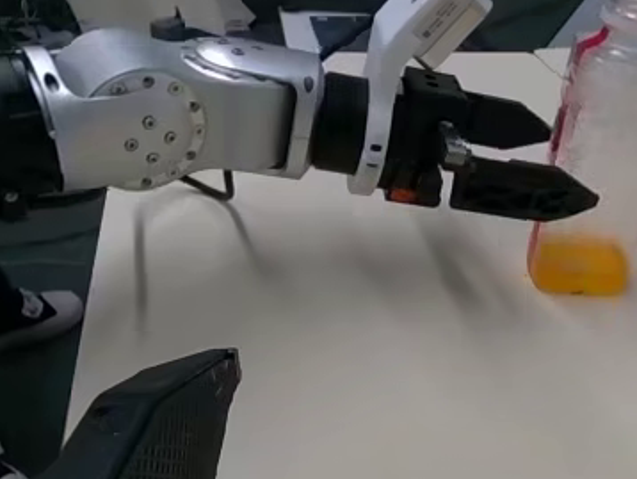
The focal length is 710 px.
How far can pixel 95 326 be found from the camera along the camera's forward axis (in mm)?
348

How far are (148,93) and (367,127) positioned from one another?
0.095m

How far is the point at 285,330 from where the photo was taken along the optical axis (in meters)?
0.346

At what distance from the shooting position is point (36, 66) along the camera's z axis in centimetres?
29.8

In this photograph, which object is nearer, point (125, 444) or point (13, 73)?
point (125, 444)

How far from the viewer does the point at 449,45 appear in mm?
326

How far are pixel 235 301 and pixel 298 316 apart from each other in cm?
3.4

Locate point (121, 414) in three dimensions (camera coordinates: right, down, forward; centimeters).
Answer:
(-2.1, 1.9, 7.6)

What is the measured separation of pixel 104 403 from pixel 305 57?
0.913ft

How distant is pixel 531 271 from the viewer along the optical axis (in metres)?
0.372

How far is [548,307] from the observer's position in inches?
14.13

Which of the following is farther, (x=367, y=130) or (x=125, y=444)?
(x=367, y=130)

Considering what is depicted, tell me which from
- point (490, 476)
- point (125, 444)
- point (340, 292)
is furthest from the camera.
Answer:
point (340, 292)

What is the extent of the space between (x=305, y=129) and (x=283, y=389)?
119 millimetres

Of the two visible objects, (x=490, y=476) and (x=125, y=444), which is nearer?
(x=125, y=444)

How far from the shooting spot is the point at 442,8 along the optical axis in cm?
30.8

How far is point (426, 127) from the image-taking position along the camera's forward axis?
0.334 metres

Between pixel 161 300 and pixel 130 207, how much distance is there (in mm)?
91

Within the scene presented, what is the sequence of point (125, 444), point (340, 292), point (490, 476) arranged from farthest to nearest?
point (340, 292), point (490, 476), point (125, 444)

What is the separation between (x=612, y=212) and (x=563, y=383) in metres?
0.091

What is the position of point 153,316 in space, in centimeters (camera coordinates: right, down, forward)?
(-8.0, 3.9, 35.5)

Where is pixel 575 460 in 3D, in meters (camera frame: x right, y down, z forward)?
(0.107, 0.092, 0.275)

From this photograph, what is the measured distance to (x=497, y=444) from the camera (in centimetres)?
28.4
